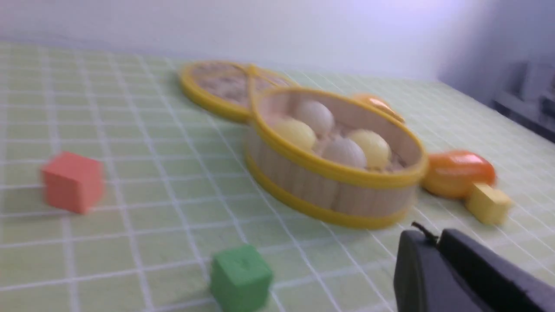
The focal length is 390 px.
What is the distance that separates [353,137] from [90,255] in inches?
11.94

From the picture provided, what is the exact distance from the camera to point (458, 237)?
108 millimetres

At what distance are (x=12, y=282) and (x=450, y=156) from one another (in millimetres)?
477

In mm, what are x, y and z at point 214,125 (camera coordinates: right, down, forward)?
(-87, -47, 519)

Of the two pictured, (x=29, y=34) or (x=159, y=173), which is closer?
(x=159, y=173)

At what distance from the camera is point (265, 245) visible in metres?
0.349

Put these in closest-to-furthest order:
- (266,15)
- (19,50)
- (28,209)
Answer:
(28,209), (19,50), (266,15)

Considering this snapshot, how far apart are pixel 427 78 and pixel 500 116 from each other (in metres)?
0.214

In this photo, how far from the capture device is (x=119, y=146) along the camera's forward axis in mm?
422

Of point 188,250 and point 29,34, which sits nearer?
point 188,250

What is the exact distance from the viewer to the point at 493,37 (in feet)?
3.493

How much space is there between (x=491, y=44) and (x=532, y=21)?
0.125 meters

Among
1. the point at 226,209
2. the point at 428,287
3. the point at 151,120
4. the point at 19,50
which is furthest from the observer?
the point at 19,50

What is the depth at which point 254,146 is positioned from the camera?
0.416 metres

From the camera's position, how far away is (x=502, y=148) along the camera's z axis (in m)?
0.739

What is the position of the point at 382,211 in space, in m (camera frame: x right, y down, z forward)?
(0.105, 0.052, 0.401)

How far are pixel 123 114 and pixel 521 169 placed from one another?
25.01 inches

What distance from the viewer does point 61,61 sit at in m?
0.568

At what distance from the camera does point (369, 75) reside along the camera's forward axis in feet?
3.151

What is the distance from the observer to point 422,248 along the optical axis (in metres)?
0.102

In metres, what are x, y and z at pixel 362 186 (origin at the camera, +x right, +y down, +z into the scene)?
(0.079, 0.025, 0.378)

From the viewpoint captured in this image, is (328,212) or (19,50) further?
(19,50)

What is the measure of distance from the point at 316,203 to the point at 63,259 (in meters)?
0.224
